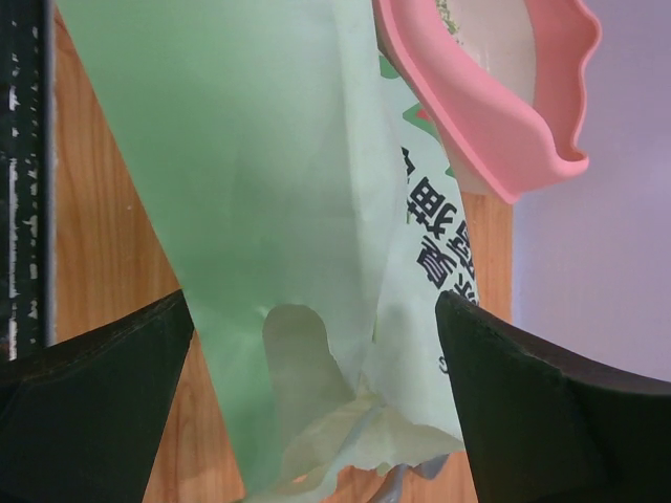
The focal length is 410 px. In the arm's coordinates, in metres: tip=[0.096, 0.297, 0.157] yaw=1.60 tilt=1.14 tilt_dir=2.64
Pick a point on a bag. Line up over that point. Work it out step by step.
Bag: pixel (250, 121)
Where the gripper would land: (314, 302)
Offset right in the picture ≈ -0.050 m
Offset up in the picture ≈ 0.047 m
Picture right, in the arm's axes = (cos(yaw), sin(yaw)) = (cos(1.60), sin(1.60)) = (-0.029, 1.000)
Picture up, in the arm's axes = (-sin(yaw), cos(yaw)) = (-1.000, -0.029)
Move = offset right * picture right + offset up * picture up = -0.050 * (-0.029, 1.000) + 0.047 * (-1.000, -0.029) = (-0.046, -0.051) m
New position = tip + move = (0.096, 0.297) + (-0.046, -0.051) = (0.050, 0.246) m
Distance to move = sqrt((-0.046)^2 + (-0.051)^2) = 0.069 m
Lined up already (within 0.02 m)? 0.069 >= 0.02, so no
